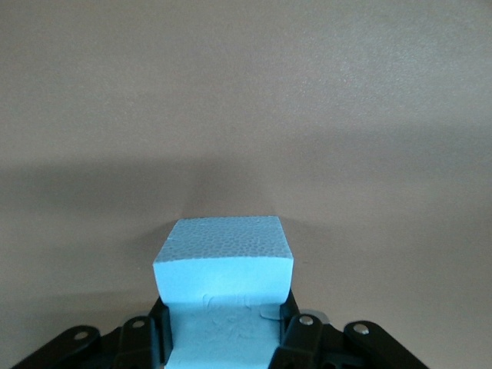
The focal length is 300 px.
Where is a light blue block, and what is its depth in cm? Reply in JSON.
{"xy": [223, 269], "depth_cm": 12.5}
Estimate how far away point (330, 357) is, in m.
0.10
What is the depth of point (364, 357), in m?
0.10
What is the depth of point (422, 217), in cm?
18.2
